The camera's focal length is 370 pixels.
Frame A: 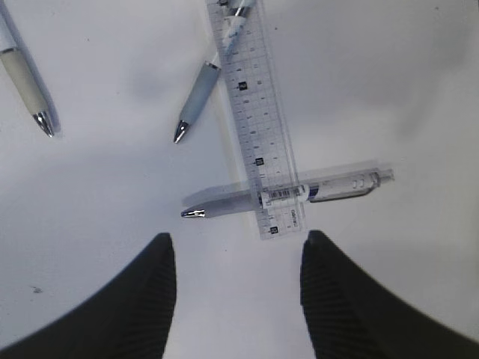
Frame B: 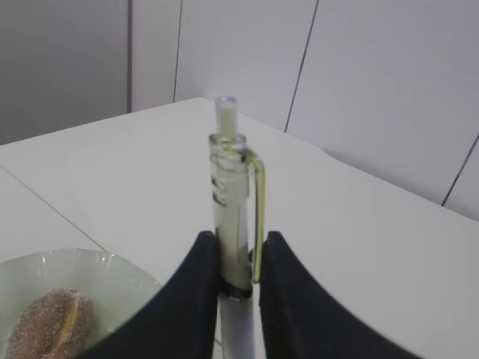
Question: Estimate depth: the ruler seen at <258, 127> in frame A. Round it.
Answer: approximately 24cm

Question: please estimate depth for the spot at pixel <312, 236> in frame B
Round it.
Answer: approximately 61cm

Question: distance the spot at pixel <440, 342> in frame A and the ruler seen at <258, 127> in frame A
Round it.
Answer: approximately 19cm

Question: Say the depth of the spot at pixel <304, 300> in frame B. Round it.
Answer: approximately 8cm

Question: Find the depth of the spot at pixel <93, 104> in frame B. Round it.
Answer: approximately 124cm

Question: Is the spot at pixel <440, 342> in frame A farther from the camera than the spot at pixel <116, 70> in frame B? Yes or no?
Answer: no

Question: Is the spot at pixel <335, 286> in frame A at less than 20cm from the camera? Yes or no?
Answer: yes

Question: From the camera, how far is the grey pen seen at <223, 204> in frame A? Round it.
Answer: approximately 25cm

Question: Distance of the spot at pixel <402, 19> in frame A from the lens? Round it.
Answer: approximately 24cm

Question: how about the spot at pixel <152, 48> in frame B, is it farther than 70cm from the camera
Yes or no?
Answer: yes

